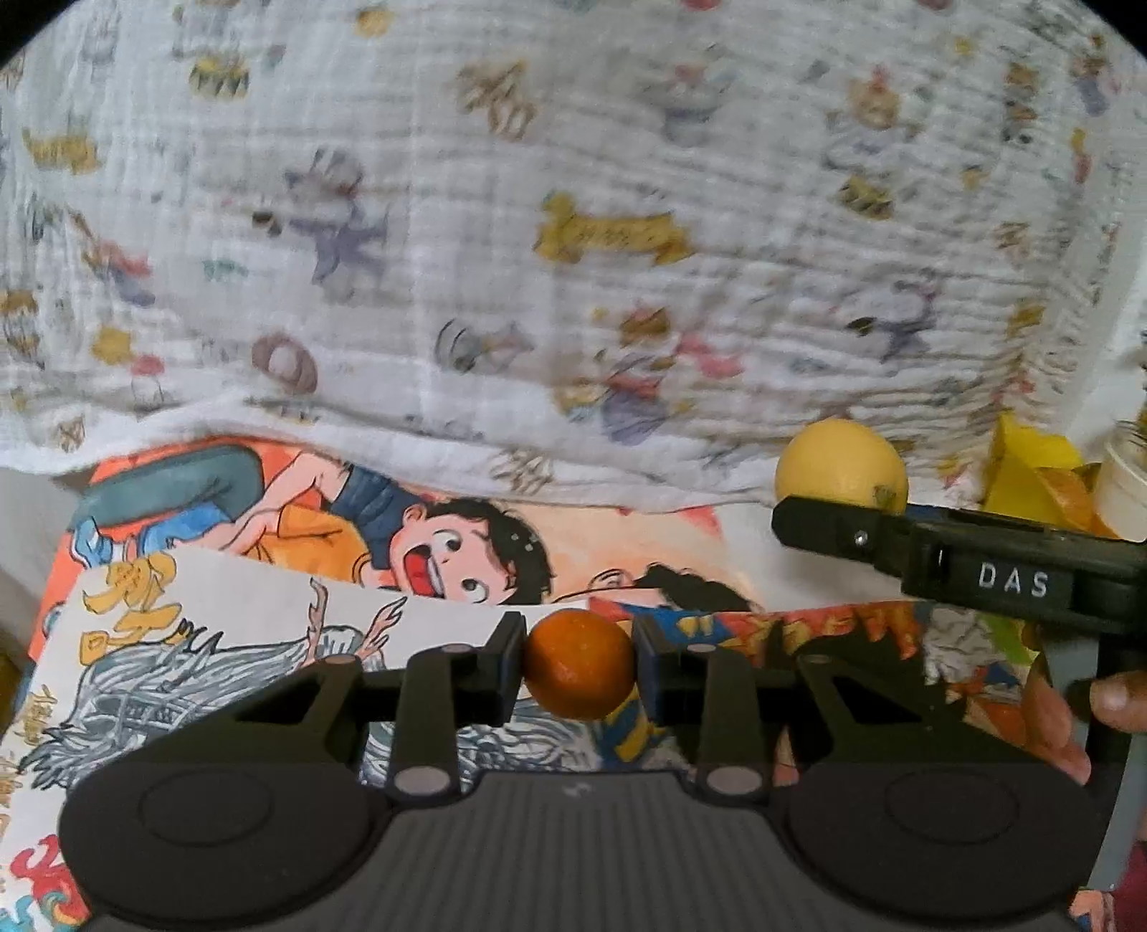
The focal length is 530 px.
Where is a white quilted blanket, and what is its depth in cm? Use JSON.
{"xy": [559, 250], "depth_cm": 21.6}
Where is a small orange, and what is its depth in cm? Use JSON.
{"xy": [579, 658], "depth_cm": 13.2}
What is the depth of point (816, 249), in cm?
22.9
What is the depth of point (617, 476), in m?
0.294
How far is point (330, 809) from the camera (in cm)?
4.8
